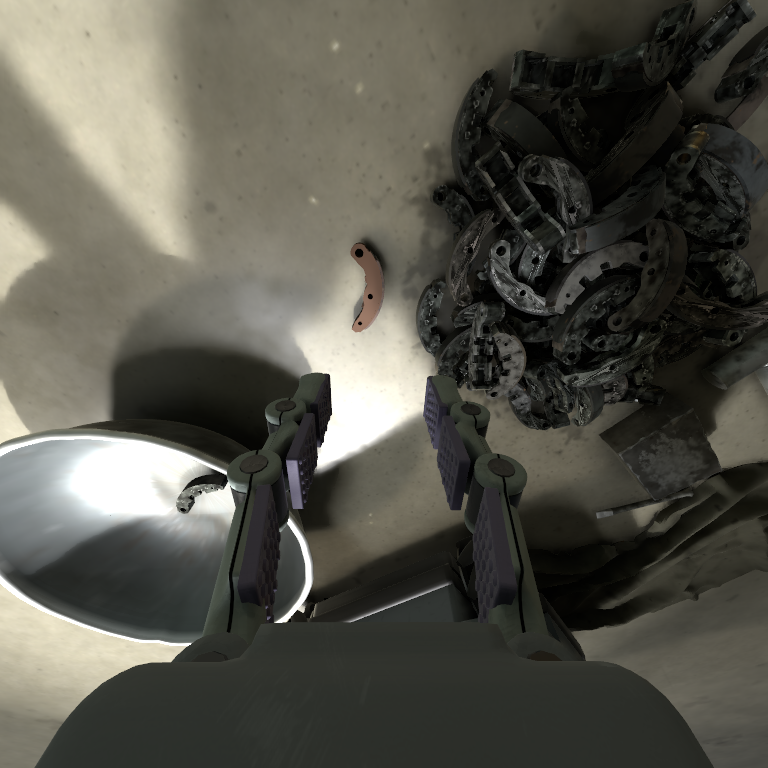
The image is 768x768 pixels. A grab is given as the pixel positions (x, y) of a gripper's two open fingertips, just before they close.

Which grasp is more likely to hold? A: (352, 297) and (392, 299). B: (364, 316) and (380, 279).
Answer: A

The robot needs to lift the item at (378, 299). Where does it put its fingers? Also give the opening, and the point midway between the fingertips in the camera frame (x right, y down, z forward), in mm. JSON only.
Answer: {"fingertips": [[353, 288], [394, 288]], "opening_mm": 41, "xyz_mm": [-10, -97, 323]}

